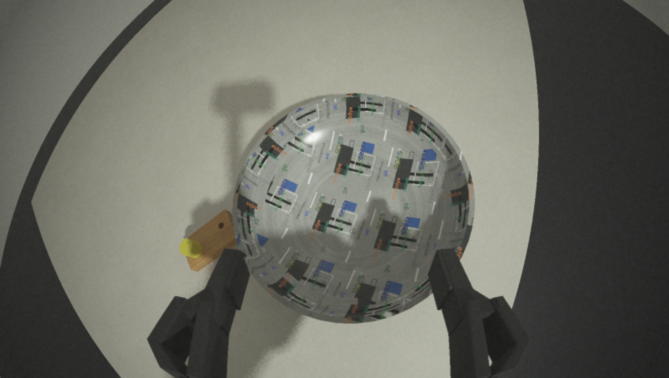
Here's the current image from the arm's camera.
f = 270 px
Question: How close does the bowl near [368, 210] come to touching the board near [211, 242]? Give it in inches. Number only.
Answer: 1.1

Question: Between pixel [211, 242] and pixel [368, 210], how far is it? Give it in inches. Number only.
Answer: 5.6

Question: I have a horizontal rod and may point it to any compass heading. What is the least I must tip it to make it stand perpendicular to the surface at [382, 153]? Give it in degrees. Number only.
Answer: 61

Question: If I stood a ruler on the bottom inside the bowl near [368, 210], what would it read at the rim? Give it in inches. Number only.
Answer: 1.7

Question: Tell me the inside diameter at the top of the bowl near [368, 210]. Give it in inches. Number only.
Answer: 6.6

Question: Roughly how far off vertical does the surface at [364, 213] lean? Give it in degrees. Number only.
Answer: 90

